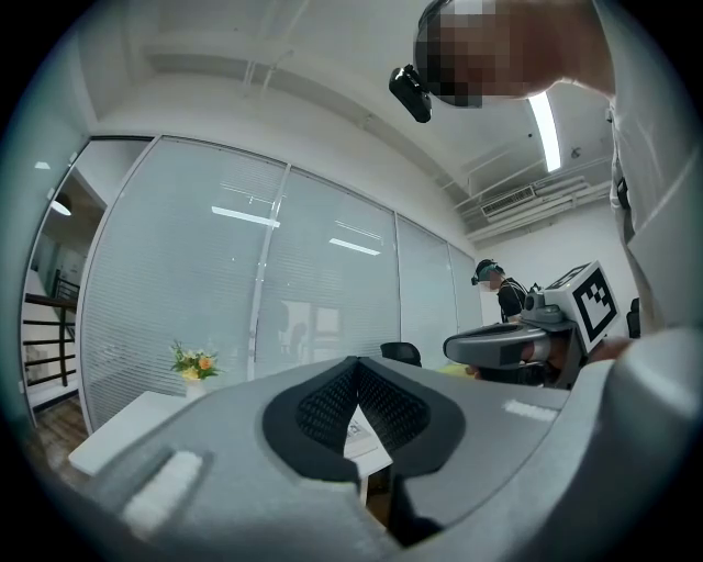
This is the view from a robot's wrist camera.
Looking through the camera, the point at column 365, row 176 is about 1.52 metres away.
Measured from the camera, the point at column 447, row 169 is 2.03 metres away.
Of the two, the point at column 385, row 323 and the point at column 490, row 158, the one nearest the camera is the point at column 385, row 323.
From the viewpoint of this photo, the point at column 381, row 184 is 1.63 metres away.
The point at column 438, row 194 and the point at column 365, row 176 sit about 1.65 metres from each other.
